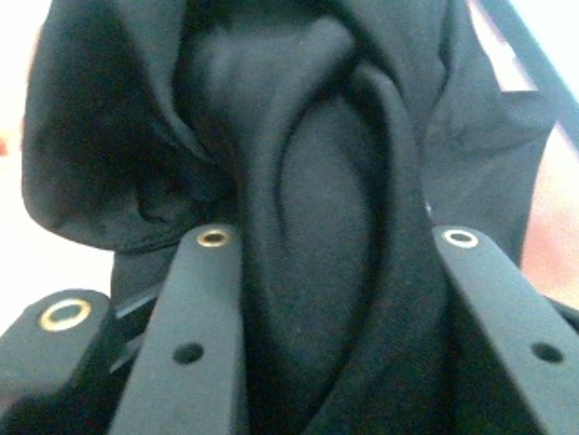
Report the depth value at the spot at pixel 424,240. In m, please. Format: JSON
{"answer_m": 0.068}
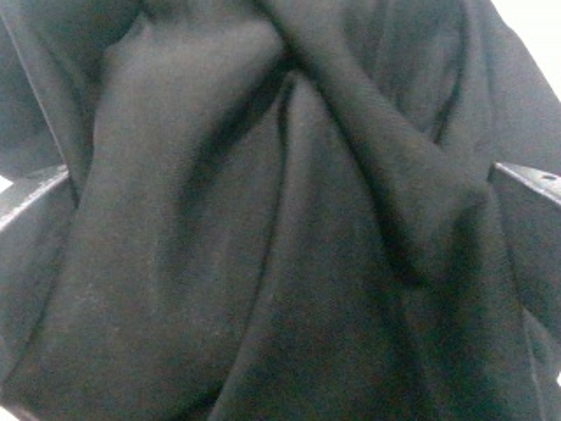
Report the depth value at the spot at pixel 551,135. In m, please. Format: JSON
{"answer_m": 0.099}
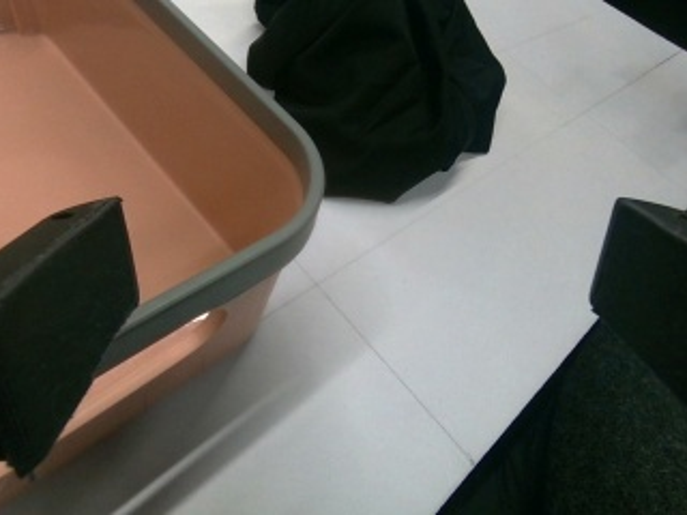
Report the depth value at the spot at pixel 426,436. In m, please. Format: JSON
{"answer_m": 0.201}
